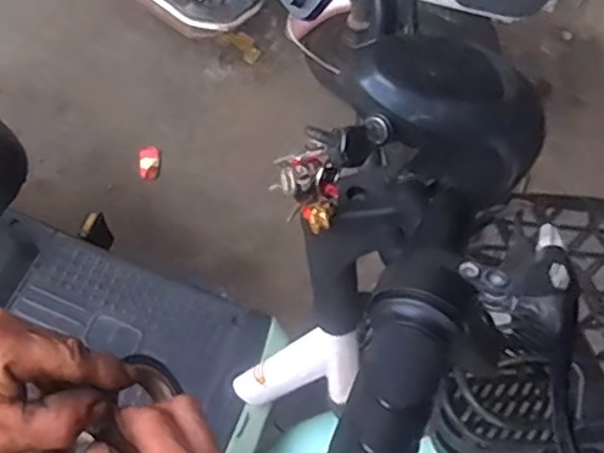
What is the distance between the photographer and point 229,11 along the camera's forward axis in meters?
1.303

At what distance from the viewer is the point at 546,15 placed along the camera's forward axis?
5.450ft

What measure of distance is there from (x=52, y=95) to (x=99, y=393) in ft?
3.870

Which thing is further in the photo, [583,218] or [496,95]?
[583,218]

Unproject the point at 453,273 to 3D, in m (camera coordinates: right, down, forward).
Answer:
(0.071, 0.022, 0.359)

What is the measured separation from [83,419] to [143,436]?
0.033 metres

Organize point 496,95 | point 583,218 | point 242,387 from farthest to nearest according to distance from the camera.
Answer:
point 242,387 → point 583,218 → point 496,95

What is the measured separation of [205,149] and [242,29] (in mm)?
271

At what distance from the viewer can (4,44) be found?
4.592ft

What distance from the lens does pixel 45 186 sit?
1.368 metres

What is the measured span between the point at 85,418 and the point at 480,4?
0.875m

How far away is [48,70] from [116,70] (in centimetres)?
14.9

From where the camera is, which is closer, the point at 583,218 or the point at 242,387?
the point at 583,218

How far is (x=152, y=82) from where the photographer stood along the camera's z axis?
56.06 inches

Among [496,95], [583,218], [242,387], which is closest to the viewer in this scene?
[496,95]

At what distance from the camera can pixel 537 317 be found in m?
0.355

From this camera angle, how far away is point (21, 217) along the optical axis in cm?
106.3

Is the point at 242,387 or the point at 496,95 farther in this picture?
the point at 242,387

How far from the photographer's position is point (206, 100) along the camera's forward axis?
145.0 centimetres

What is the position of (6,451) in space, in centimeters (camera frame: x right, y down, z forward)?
(-14.8, 11.1, 33.2)

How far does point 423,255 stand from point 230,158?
1.122m

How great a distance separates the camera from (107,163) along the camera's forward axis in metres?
1.403

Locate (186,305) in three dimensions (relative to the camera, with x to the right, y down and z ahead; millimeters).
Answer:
(-181, 118, 1051)
